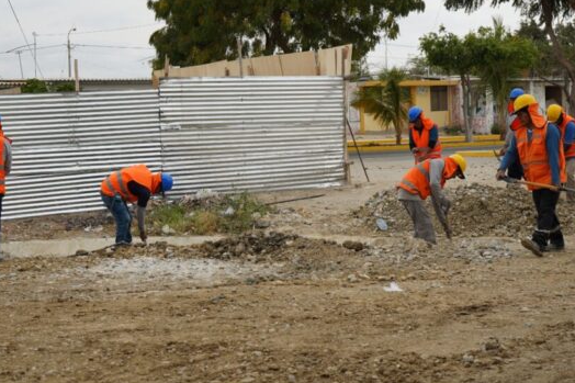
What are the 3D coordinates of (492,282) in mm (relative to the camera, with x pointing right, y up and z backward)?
(1795, -799, -8068)

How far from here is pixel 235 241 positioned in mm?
10305

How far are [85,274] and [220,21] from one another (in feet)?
73.5

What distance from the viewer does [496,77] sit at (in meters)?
33.4

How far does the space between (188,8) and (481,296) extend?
24.4 m

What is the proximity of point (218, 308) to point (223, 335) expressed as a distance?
3.07 feet

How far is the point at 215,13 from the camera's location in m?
30.2

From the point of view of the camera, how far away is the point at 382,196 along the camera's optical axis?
45.1 ft

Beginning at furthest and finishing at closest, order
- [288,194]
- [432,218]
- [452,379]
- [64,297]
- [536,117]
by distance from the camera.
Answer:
[288,194], [432,218], [536,117], [64,297], [452,379]

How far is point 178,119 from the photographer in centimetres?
1458

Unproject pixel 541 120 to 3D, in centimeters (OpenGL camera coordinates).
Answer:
(261, 73, -944)

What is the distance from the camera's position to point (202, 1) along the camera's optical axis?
97.0 feet

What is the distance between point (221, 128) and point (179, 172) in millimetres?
1071

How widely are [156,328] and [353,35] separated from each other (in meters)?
26.6

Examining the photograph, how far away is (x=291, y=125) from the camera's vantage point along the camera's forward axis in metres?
15.8

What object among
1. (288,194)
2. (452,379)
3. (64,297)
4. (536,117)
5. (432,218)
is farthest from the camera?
(288,194)

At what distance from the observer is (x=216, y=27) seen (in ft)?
99.5

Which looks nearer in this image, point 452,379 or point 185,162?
point 452,379

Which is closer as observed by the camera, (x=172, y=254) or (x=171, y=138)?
(x=172, y=254)

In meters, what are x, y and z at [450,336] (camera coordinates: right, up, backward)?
(1.08, -0.96, -6.10)

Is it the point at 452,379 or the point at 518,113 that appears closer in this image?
the point at 452,379

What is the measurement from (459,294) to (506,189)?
642cm

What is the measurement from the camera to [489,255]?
9499mm
